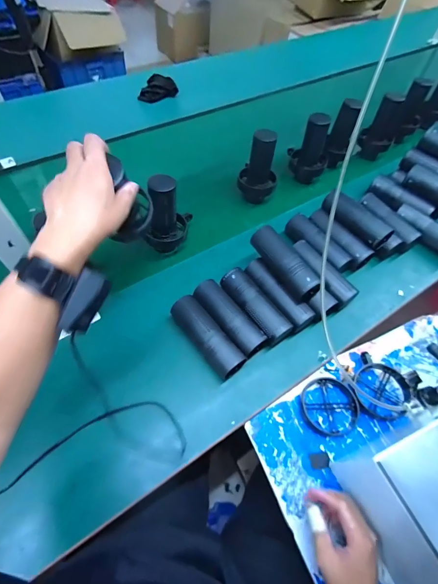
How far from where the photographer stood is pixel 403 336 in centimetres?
63.3

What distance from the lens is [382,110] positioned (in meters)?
0.89

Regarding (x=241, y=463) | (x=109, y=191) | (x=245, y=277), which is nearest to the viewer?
(x=109, y=191)

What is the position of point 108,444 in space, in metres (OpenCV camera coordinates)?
(-0.186, 0.257, 0.493)

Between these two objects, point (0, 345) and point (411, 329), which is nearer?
point (0, 345)

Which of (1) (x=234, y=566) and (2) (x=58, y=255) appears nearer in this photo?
(2) (x=58, y=255)

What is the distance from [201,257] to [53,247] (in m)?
0.39

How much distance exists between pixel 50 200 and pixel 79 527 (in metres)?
0.47

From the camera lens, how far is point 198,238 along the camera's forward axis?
3.287ft

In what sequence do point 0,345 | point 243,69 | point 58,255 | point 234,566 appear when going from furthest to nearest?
point 243,69
point 234,566
point 58,255
point 0,345

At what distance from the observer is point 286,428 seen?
0.51 m

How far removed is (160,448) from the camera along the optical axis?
1.634ft

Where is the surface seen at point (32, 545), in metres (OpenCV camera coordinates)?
(-0.267, 0.363, 0.412)

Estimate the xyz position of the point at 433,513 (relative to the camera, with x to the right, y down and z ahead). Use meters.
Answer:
(0.241, 0.249, 0.331)

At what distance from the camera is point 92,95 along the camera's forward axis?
1016 mm

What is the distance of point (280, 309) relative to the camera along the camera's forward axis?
583 millimetres

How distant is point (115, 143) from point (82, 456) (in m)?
0.81

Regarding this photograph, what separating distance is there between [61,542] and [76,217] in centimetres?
47.1

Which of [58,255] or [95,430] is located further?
[95,430]

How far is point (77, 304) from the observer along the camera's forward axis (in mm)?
315

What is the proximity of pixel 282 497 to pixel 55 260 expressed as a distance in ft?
1.53

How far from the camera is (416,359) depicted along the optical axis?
23.91 inches

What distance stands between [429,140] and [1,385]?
1017 millimetres
